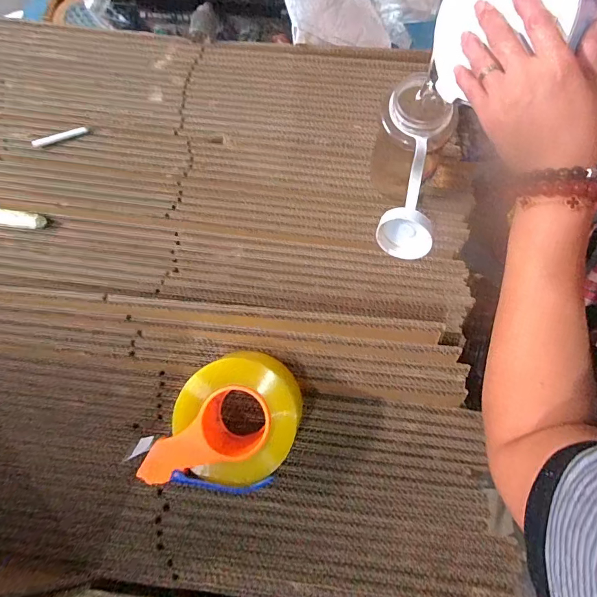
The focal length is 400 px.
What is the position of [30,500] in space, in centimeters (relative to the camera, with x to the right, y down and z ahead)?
(-31.3, 23.4, 55.8)

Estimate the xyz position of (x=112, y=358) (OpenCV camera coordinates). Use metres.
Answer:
(-0.237, 0.073, 0.571)

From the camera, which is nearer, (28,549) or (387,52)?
(28,549)

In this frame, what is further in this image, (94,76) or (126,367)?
(94,76)

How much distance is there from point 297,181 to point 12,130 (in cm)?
45.3

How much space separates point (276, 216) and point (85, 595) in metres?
0.498

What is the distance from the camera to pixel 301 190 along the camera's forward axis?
22.89 inches

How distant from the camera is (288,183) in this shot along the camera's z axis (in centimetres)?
58.5

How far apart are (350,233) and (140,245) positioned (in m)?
0.311

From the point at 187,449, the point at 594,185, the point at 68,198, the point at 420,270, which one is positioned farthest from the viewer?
the point at 68,198

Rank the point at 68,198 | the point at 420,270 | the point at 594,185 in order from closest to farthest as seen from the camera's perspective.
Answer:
1. the point at 594,185
2. the point at 420,270
3. the point at 68,198

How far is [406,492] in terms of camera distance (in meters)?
0.508

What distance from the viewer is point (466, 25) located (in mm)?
300

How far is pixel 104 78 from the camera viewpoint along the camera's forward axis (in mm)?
649

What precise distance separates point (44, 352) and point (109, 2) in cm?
59.3

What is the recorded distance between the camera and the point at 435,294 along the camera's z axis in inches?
21.69

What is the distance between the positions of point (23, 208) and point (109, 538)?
0.467 m

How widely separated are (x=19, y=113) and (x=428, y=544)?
850 millimetres

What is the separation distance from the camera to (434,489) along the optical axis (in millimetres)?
505

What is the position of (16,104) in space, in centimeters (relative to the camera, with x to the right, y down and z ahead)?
(-44.3, -31.4, 66.1)

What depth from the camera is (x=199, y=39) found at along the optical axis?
635mm

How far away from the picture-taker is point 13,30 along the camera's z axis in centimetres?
68.3

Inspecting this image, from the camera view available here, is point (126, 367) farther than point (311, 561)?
Yes
